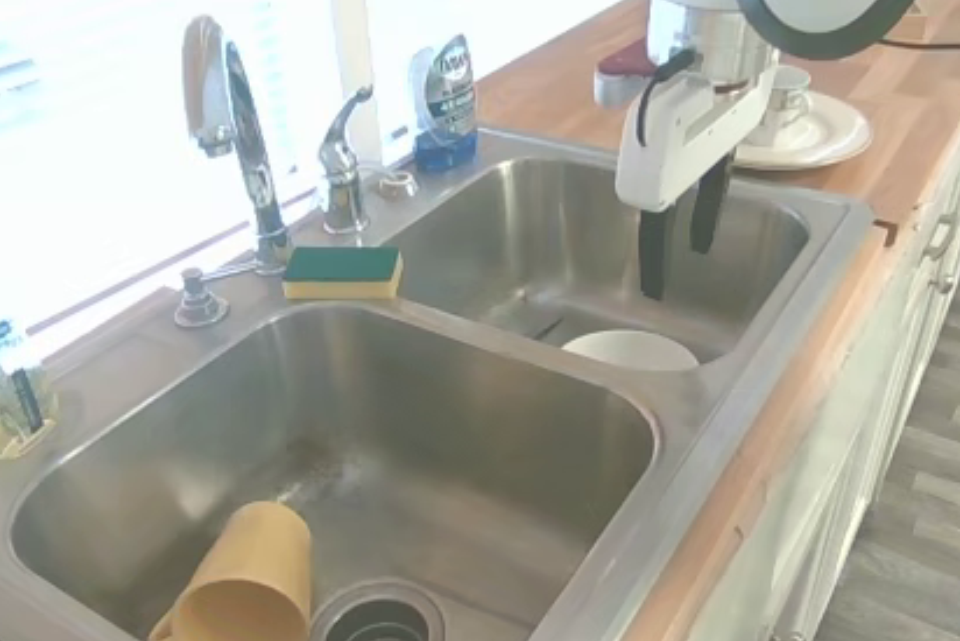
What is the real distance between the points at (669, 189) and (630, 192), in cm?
2.8
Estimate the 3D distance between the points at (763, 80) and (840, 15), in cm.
24.2
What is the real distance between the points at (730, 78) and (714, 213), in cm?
15.8
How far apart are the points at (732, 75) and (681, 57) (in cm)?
3.8
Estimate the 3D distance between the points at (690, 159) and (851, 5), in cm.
18.2
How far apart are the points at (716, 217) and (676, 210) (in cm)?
9.8
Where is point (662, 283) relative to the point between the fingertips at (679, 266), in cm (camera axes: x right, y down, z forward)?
-2.1, 1.5, -4.5
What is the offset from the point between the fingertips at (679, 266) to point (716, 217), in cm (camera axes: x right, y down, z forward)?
3.2, -4.1, 0.6
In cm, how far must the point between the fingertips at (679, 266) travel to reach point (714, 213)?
5.4
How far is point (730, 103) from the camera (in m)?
0.688
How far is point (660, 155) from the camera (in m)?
0.606
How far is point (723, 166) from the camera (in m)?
0.738
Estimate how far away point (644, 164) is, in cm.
61.5
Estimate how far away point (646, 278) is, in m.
0.721
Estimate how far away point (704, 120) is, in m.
0.654
